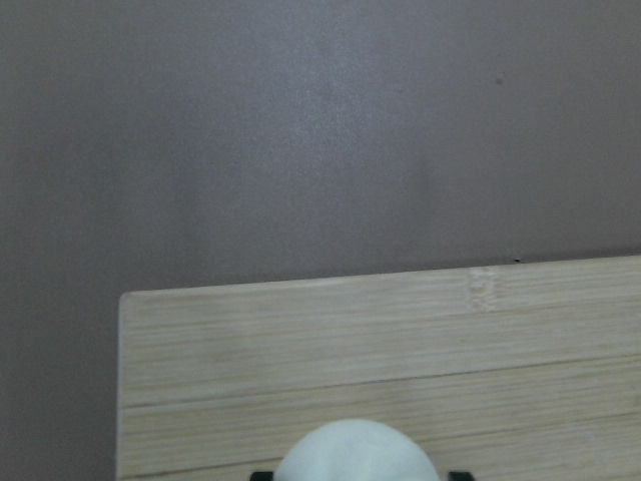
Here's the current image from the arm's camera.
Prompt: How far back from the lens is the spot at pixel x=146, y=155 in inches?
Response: Depth: 8.2 inches.

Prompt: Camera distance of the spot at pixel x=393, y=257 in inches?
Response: It's roughly 8.3 inches from the lens.

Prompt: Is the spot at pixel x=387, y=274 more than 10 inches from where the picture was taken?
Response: nope

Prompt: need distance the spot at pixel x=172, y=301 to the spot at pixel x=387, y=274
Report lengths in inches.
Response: I get 3.4 inches.

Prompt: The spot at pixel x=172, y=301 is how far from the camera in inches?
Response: The camera is 7.0 inches from the spot at pixel x=172, y=301.

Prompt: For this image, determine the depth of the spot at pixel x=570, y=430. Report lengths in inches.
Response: Approximately 7.2 inches.

